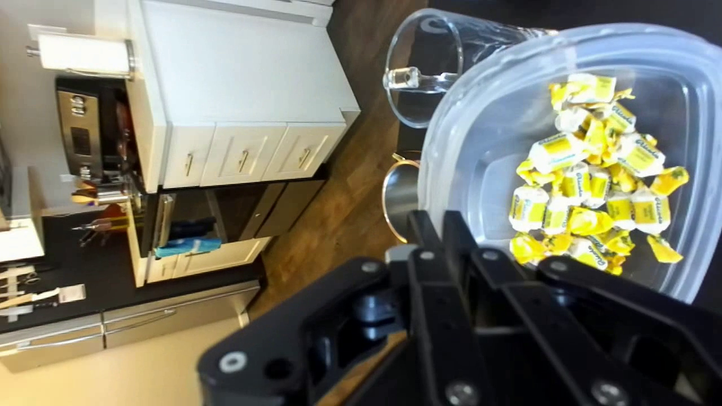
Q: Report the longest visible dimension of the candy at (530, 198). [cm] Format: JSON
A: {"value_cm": 2.0}
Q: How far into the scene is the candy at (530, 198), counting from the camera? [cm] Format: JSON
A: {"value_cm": 17.8}
